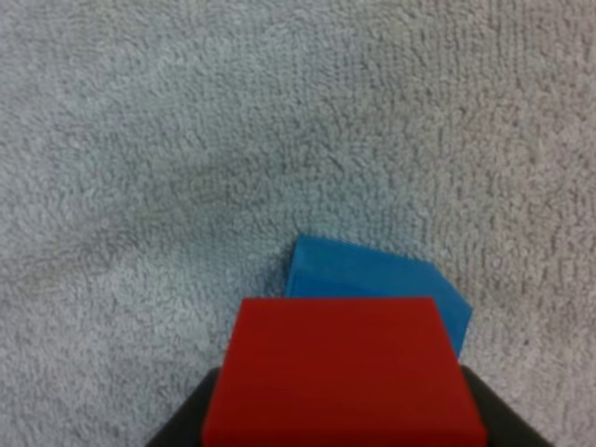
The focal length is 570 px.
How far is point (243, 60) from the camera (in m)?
0.148
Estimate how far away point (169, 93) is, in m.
0.150
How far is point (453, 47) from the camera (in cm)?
15.0
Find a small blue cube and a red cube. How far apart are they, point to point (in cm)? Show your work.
Small blue cube: at (328, 267), depth ≈ 13.7 cm
Red cube: at (330, 372), depth ≈ 8.7 cm
Offset across the image ≈ 1.3 cm
Depth offset = 13.7 - 8.7 = 5.0 cm
Straight-line distance = √(offset across the image² + depth offset²) = √(1.3² + 5.0²) = 5.2 cm
